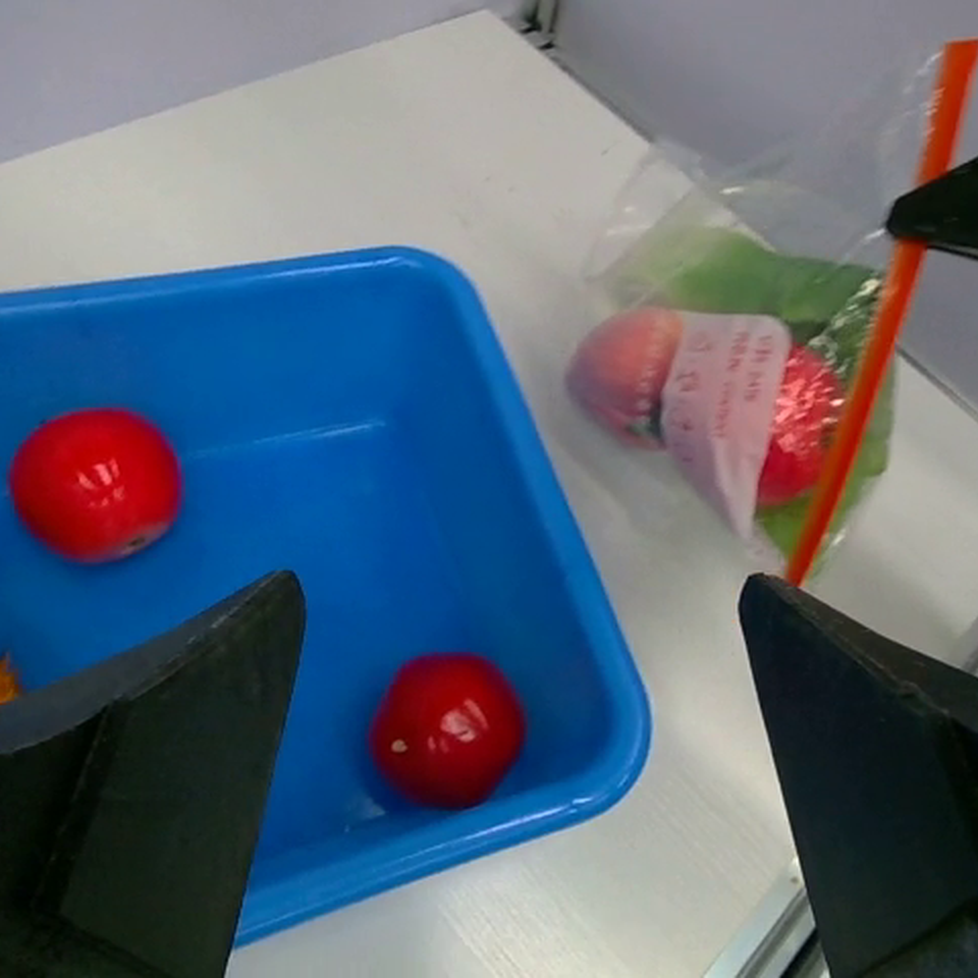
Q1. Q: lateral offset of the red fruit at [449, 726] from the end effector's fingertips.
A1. 4.0 centimetres left

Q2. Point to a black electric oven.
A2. can't see any black electric oven

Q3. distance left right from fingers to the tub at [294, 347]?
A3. 13.9 centimetres left

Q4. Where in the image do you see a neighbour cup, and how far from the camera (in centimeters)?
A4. not in frame

